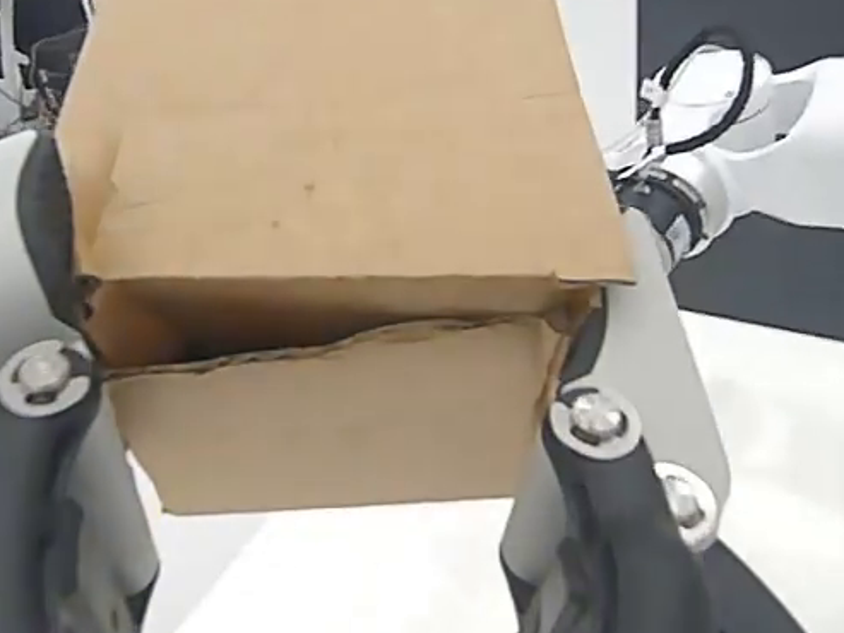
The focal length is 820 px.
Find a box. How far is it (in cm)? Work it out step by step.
Pixel: (353, 228)
Edge pixels: (76, 239), (616, 209)
Span in pixels = sqrt((616 - 76)^2 + (239 - 209)^2) = 541 px
Physical span ≈ 7.2 cm
Depth = focal length * physical span / span in pixels = 820 * 7.2 / 541 = 10.9 cm
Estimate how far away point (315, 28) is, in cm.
13.1
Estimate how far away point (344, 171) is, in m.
0.114
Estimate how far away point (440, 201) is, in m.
0.110
